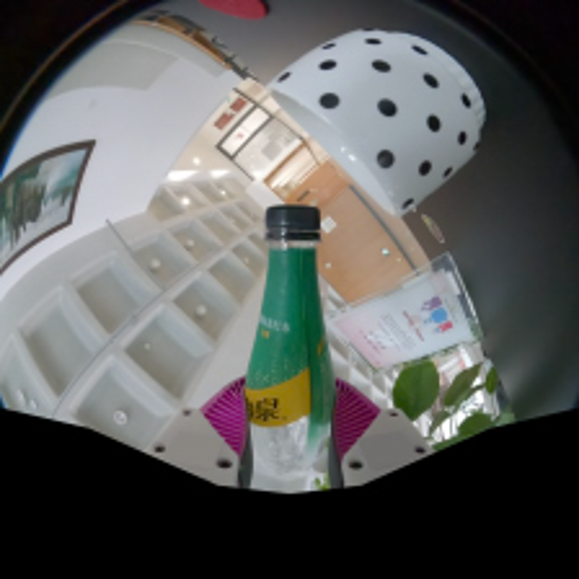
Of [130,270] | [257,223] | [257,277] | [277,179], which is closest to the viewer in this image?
[130,270]

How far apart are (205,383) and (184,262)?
2.183m

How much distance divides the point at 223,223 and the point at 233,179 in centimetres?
286.3

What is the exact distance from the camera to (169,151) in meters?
2.551

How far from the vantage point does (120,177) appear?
2.007m

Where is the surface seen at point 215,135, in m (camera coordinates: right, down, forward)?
(-2.842, -5.886, 6.859)

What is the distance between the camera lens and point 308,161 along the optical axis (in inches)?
273.08

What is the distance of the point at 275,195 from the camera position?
7501 millimetres

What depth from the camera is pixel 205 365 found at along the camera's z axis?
2.686 m

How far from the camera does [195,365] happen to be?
2.807m

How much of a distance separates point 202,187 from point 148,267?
3.830 m

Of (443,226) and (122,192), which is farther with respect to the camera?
(122,192)

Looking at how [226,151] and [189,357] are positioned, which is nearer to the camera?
[189,357]

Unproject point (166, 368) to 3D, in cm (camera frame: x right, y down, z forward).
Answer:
(-160.4, 103.5, 250.0)

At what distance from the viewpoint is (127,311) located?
8.164ft

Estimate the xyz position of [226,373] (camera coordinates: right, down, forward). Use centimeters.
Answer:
(-84.5, 112.4, 278.0)

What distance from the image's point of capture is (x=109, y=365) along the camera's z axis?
1767 millimetres

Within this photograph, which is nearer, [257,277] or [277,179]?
[257,277]

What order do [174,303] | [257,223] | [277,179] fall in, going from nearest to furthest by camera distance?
[174,303], [257,223], [277,179]

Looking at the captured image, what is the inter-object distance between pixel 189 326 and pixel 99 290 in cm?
146.5

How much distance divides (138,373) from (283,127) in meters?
8.146

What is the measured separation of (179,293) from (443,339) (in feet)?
12.025

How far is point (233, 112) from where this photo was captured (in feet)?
20.775
